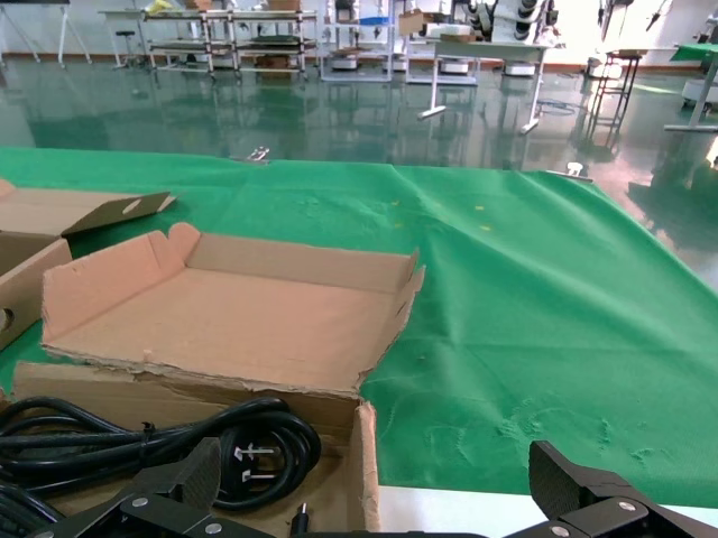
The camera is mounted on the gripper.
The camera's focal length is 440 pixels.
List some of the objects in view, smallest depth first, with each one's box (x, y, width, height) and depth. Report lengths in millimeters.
black power cable: [0, 397, 321, 114], 247 mm
open cardboard box: [16, 223, 408, 313], 339 mm
green tablecloth: [0, 149, 718, 358], 393 mm
open cardboard box: [0, 179, 173, 171], 501 mm
white folding table: [418, 40, 131, 93], 2715 mm
open cardboard box: [398, 9, 27, 28], 3045 mm
black stool: [586, 49, 57, 108], 3615 mm
metal shelf rack: [402, 38, 78, 48], 4072 mm
metal shelf rack: [319, 0, 76, 82], 4379 mm
metal shelf rack: [145, 9, 172, 71], 4679 mm

